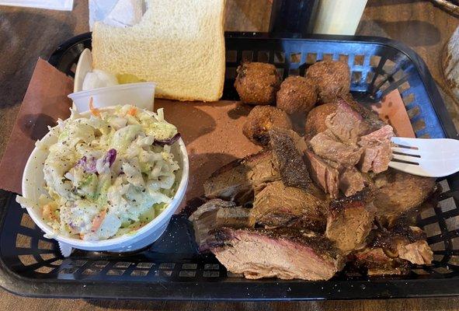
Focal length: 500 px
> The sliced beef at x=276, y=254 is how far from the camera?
approximately 332 mm
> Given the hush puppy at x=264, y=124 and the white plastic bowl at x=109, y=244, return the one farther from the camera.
the hush puppy
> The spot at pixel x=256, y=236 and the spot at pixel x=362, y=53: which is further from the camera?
the spot at pixel x=362, y=53
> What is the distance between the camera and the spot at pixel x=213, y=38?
approximately 430 mm
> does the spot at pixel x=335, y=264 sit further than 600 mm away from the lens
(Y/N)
N
